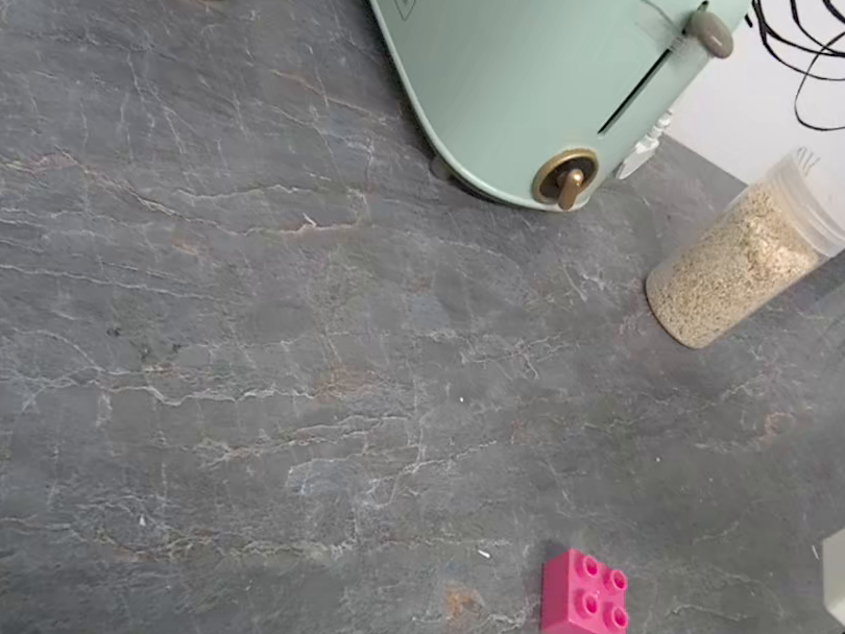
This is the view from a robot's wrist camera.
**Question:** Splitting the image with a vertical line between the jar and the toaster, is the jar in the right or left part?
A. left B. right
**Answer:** B.

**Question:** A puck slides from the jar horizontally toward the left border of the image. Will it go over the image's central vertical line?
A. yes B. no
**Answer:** A.

